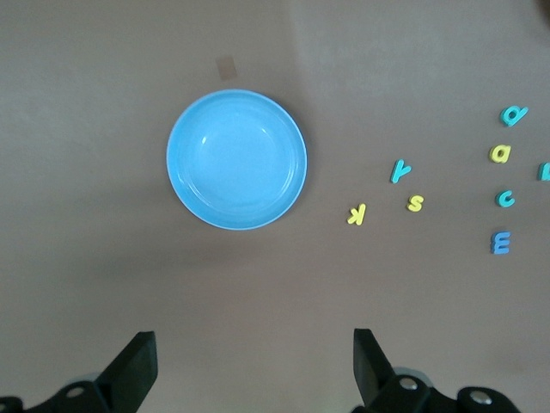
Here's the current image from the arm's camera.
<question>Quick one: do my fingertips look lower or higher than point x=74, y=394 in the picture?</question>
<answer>Higher.</answer>
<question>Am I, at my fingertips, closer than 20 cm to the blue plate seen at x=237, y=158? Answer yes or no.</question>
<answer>No.</answer>
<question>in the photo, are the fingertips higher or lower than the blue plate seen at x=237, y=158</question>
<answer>Lower.</answer>
